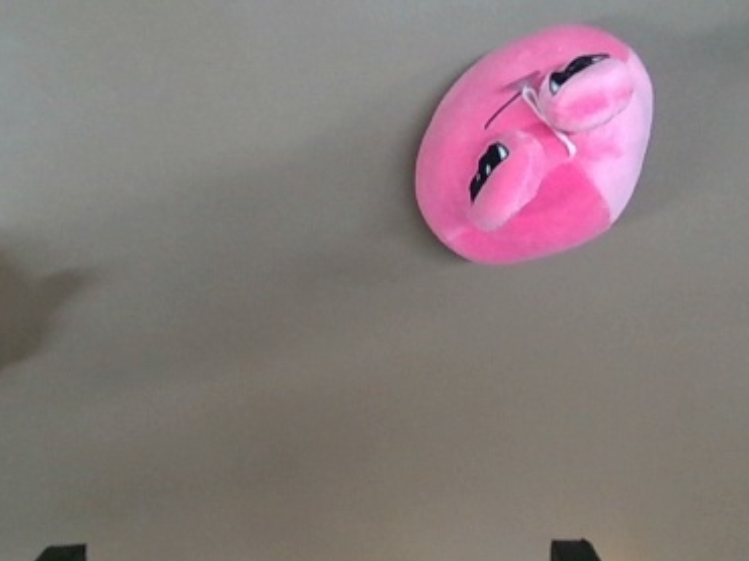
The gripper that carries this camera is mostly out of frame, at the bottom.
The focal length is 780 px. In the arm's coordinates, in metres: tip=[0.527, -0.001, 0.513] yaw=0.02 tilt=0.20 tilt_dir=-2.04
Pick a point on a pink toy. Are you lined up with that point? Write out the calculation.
Pink toy: at (531, 154)
Going straight down, the gripper lands at: (411, 162)
Error right in the image ≈ 0.079 m
Error up in the image ≈ 0.034 m
Image right, in the arm's axes = (cos(yaw), sin(yaw)) = (cos(0.02), sin(0.02)) = (1.000, 0.020)
Image up, in the arm's axes = (-sin(yaw), cos(yaw)) = (-0.020, 1.000)
Move = error right × image right + error up × image up = 0.079 × (1.000, 0.020) + 0.034 × (-0.020, 1.000) = (0.078, 0.036) m
New position = tip + move = (0.527, -0.001) + (0.078, 0.036) = (0.605, 0.035) m
Distance to move = √(0.078² + 0.036²) = 0.086 m
Lined up (within 0.02 m)? 0.086 ≥ 0.02, so no
